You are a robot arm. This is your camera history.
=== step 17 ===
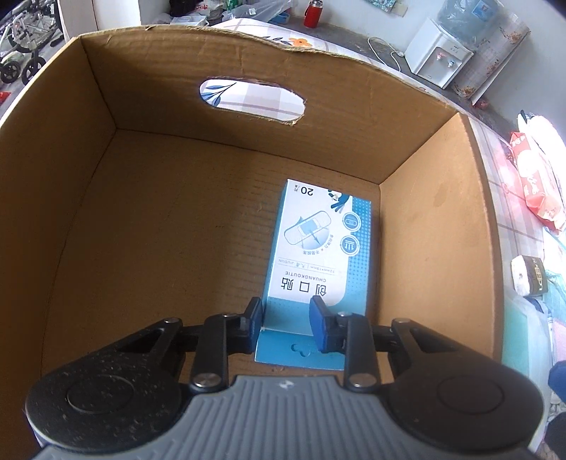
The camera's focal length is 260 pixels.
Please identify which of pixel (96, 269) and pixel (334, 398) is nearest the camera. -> pixel (334, 398)
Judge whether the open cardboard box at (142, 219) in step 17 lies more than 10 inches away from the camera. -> no
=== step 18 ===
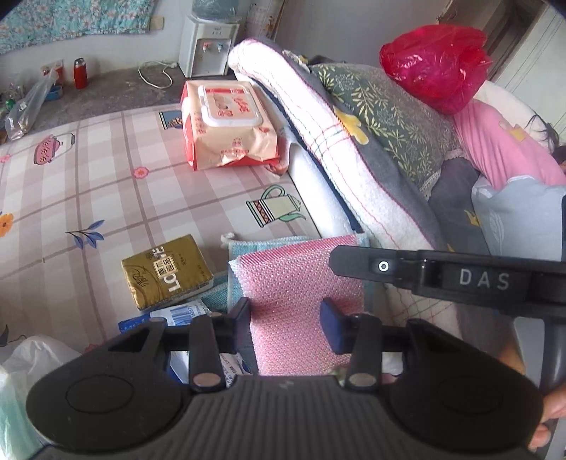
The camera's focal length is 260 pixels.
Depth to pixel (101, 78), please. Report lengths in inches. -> 42.0 inches
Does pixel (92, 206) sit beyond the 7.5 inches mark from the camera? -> yes
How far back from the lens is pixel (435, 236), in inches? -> 11.0 inches
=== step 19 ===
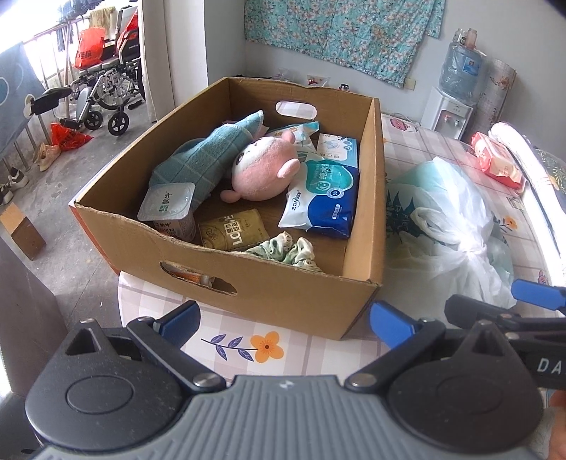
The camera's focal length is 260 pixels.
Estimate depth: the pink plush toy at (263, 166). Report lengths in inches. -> 12.6 inches
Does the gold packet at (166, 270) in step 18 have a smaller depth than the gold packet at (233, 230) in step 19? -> yes
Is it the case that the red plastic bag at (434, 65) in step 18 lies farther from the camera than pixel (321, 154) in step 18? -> yes
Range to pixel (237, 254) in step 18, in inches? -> 10.6 inches
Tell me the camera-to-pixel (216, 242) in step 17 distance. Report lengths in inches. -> 7.5 inches
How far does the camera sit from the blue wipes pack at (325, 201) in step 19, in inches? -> 12.7 inches
